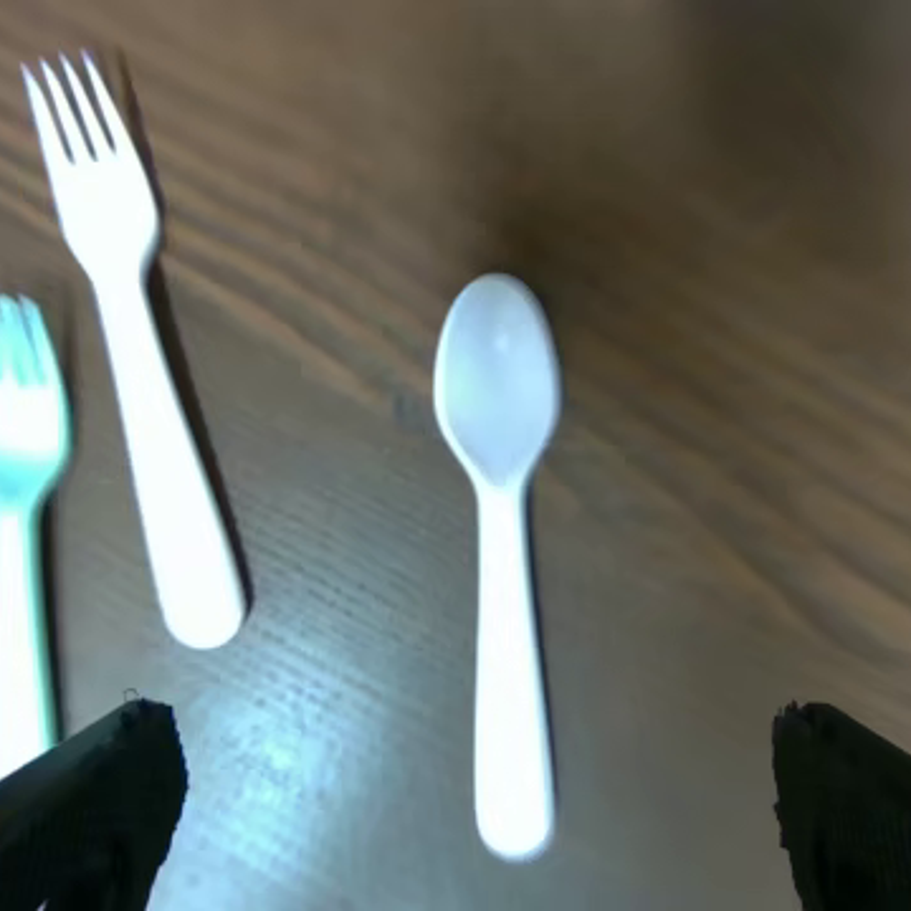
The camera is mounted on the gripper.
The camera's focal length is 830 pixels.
[request] If the gripper slid straight sideways into the white fork at x=94, y=165, which side of the white fork at x=94, y=165, as the camera sees it, would take the hit, right or left? Answer in JSON.
[reply] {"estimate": "right"}
[request] If the spoon at x=494, y=358 is dragged toward the white fork at x=94, y=165, which side of the spoon at x=494, y=358 leads, left or right? Answer in JSON.
[reply] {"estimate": "left"}
